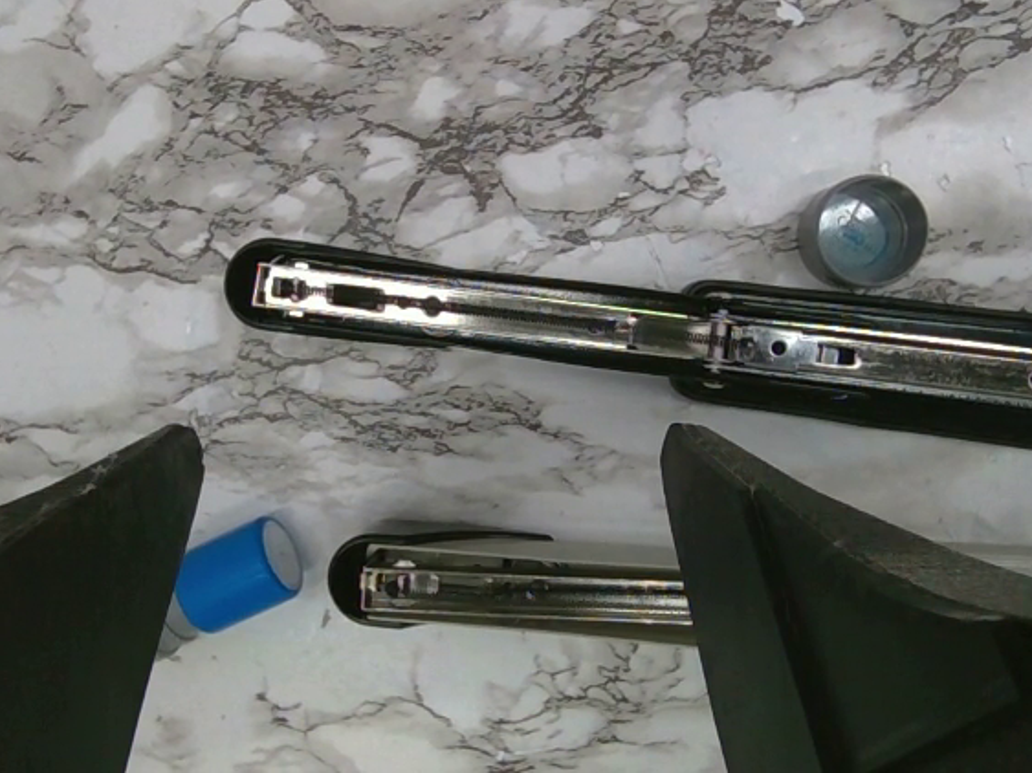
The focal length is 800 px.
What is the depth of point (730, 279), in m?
0.245
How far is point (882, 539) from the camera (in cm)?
9.2
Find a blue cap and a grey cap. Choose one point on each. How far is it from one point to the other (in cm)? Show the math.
Blue cap: at (235, 577), depth: about 23.8 cm
Grey cap: at (862, 231), depth: about 22.6 cm
Gap in the image plane: about 21.0 cm
Depth gap = 23.8 - 22.6 = 1.2 cm
Distance = sqrt(gap in the image plane^2 + depth gap^2) = sqrt(21.0^2 + 1.2^2) = 21.0 cm
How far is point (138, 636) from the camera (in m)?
0.120
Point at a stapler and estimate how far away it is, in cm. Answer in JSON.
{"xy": [516, 587], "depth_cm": 22.9}
